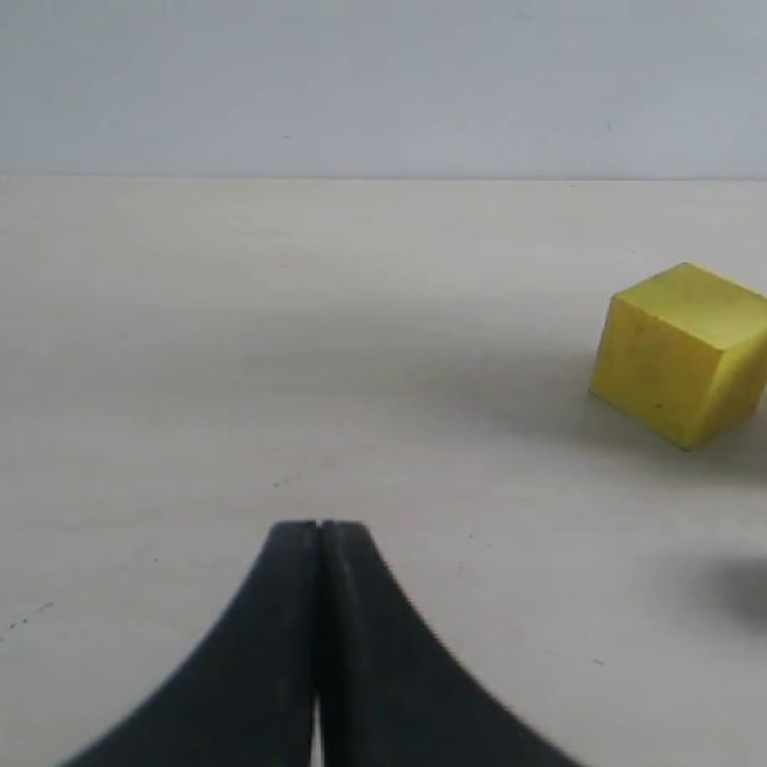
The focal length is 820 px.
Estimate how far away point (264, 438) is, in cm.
40.4
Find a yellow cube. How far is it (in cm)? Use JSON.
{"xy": [690, 346], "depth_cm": 37.5}
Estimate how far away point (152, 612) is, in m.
0.320
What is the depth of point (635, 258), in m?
0.559
